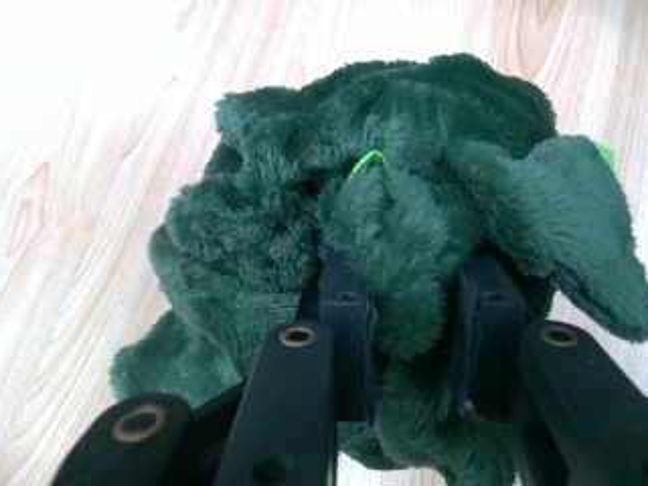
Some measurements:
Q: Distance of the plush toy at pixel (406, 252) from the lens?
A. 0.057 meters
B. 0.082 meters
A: B
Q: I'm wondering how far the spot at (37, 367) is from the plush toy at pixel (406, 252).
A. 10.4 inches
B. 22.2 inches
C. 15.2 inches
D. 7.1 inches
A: A
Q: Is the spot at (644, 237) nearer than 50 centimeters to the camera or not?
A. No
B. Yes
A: B
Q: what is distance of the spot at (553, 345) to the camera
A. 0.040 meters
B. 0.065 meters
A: B
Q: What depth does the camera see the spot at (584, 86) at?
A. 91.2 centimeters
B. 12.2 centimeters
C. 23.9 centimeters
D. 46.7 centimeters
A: C
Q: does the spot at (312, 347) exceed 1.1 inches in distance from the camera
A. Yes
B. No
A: A
